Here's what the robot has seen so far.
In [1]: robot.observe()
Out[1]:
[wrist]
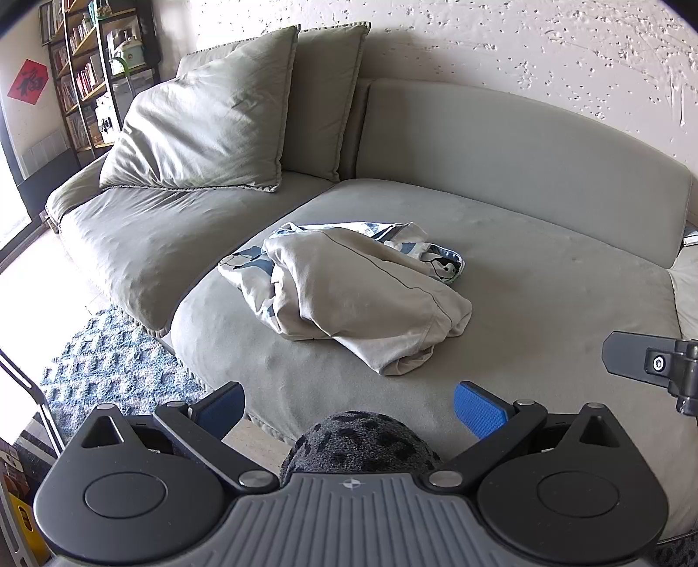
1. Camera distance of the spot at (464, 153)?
70 cm
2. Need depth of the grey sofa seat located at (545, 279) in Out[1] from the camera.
49 cm
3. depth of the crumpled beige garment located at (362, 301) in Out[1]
36 cm
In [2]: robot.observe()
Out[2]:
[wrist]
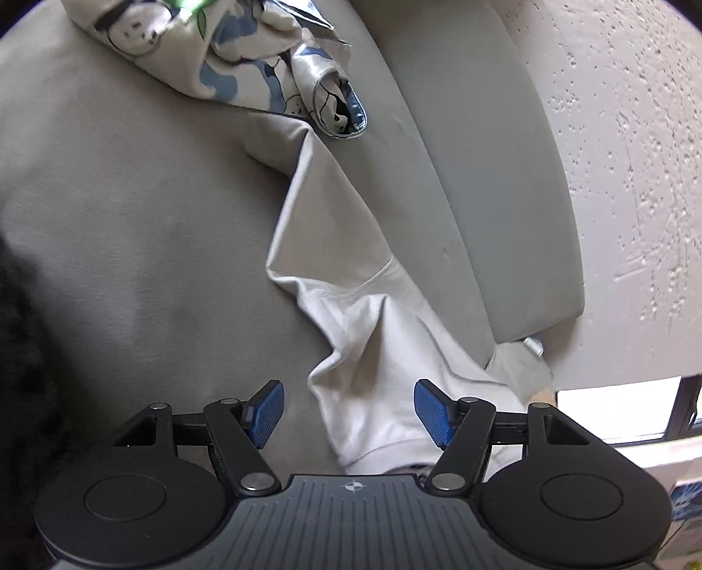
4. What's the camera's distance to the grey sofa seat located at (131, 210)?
12 cm
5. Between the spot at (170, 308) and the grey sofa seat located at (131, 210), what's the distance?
5 cm
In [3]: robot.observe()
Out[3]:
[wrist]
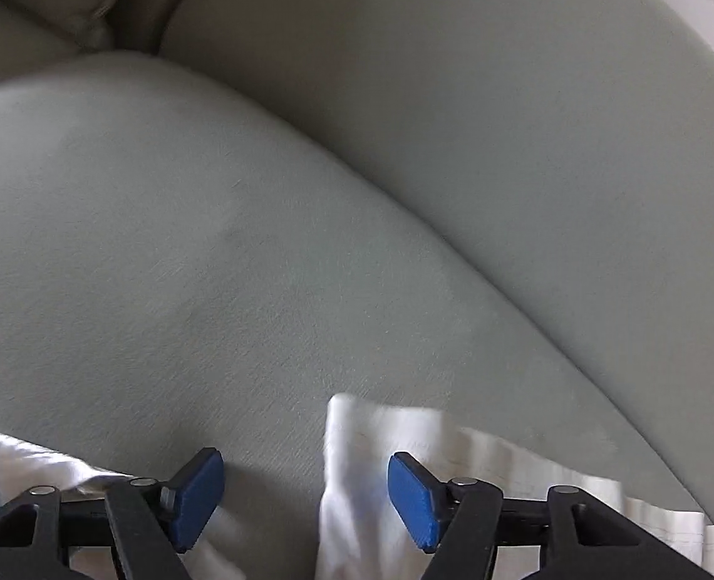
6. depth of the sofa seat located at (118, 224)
19 cm
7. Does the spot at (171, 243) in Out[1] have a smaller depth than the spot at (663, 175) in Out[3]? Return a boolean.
false
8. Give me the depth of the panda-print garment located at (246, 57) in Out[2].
18 cm
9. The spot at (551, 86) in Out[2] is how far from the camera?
52 cm
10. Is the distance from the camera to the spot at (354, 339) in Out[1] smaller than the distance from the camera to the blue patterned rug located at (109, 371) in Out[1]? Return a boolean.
true
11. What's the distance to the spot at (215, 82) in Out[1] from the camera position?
69 cm
